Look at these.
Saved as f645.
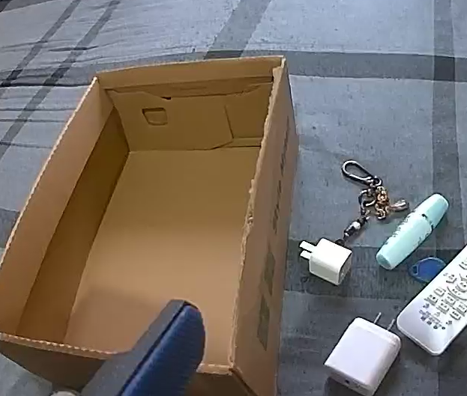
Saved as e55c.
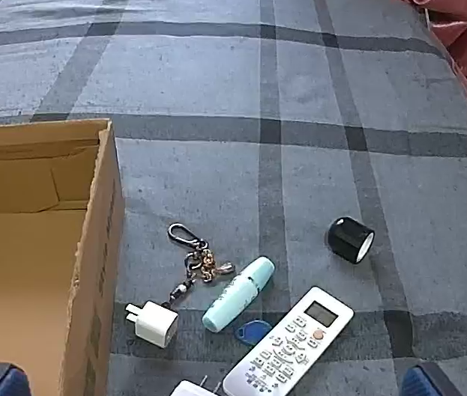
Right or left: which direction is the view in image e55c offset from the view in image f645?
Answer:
right
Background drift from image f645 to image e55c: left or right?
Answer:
left
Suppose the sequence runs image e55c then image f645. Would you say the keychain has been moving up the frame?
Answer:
yes
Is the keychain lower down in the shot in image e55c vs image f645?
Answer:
yes
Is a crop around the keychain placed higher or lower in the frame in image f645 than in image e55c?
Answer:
higher
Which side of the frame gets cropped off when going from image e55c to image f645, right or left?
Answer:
right
